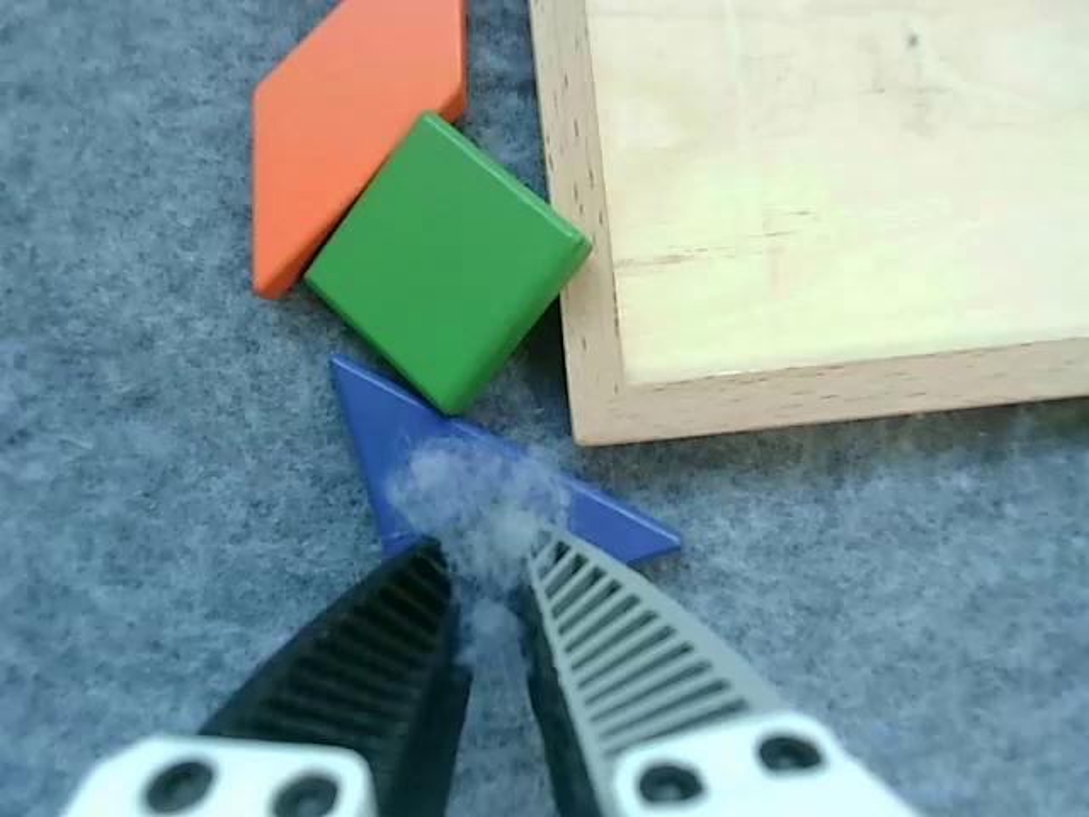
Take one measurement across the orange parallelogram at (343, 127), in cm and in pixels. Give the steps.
Real span: about 2.5 cm
Edge pixels: (279, 62), (380, 165)
Span in the image = sqrt((380 - 279)^2 + (165 - 62)^2) = 144 px
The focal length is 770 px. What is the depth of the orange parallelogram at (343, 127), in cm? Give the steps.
Depth = focal length * real span / span in the image = 770 * 2.5 / 144 = 13.4 cm
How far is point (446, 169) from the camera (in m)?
0.121
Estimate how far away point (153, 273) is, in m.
0.135
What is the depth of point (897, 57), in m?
0.132
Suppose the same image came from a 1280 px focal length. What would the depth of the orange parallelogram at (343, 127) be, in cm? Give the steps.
Depth = focal length * real span / span in the image = 1280 * 2.5 / 144 = 22.2 cm
